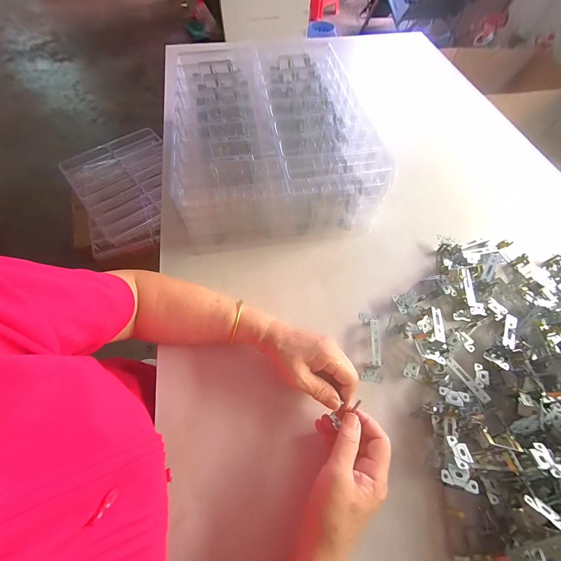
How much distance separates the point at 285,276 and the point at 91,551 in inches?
14.54

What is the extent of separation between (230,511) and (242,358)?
0.566 ft

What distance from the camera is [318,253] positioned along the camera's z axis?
0.478 meters

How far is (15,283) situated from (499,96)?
2.134m

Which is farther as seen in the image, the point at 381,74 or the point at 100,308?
the point at 381,74

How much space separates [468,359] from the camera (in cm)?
39.0

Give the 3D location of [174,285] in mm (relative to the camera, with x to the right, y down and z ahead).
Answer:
(-152, 7, 366)

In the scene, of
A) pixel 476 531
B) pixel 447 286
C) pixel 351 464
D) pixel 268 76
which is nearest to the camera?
pixel 351 464

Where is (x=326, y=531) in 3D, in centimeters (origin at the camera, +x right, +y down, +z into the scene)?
(4.2, 23.0, 23.3)

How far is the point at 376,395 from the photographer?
1.203ft

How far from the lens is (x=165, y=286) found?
0.361m

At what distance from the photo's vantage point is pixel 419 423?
1.148 feet

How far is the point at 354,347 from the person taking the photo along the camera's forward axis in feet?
1.317

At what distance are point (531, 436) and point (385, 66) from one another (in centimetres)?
124.8

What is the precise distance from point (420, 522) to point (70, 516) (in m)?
0.359

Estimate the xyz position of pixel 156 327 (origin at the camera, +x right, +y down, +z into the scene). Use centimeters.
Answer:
(-17.6, 6.7, 36.0)

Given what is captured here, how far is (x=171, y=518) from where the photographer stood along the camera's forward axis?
0.970 ft

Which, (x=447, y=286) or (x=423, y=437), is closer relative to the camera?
(x=423, y=437)

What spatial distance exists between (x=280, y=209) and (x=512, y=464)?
0.439 m

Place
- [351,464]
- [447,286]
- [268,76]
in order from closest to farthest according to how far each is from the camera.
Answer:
[351,464]
[447,286]
[268,76]

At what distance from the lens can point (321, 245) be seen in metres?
0.485

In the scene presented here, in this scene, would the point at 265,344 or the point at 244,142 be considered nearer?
the point at 265,344

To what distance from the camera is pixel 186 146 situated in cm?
46.0
